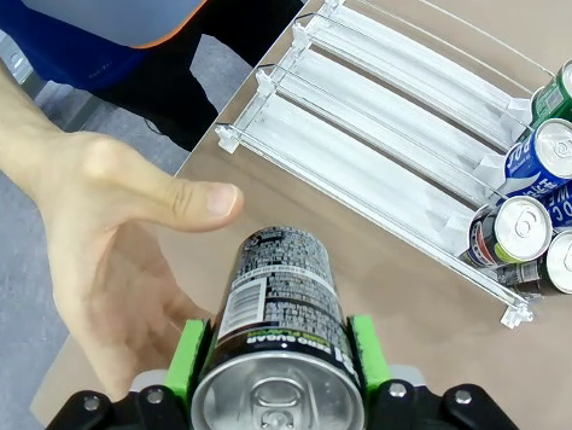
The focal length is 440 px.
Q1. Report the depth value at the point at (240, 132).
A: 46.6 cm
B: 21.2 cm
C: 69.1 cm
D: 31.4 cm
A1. A

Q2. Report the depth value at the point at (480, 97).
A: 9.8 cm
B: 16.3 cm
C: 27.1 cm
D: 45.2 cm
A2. D

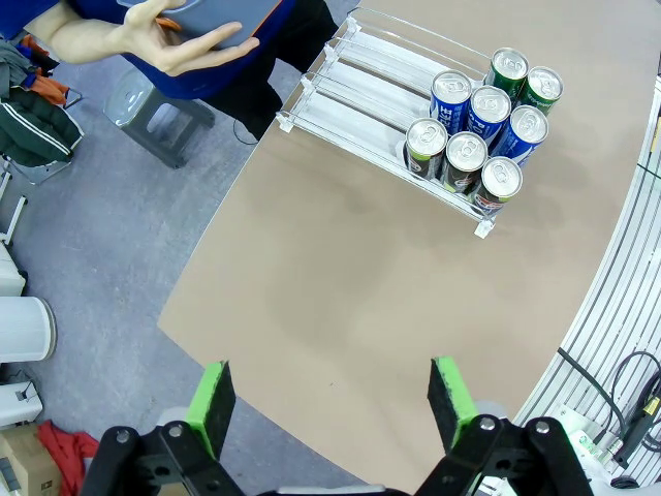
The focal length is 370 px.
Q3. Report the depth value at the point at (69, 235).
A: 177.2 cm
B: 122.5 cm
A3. A

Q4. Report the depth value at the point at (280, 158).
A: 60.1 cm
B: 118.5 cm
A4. A

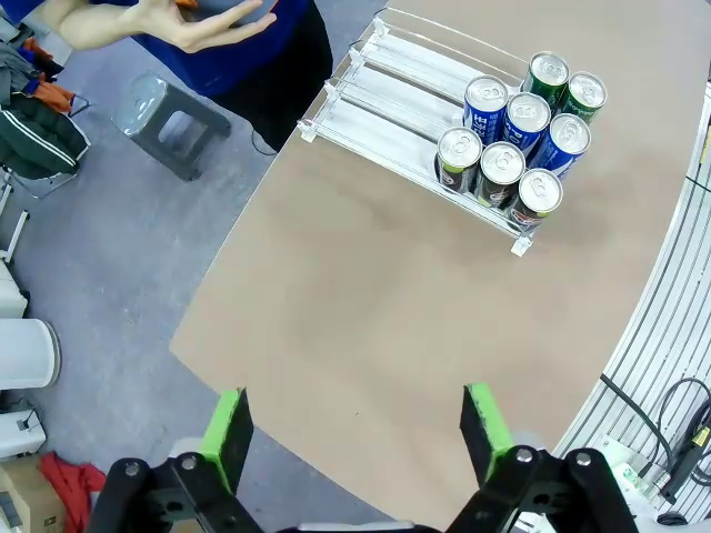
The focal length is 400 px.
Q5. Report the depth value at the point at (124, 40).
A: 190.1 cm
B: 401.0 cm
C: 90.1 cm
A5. A

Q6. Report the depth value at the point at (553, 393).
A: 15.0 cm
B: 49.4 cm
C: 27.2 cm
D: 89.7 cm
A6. B

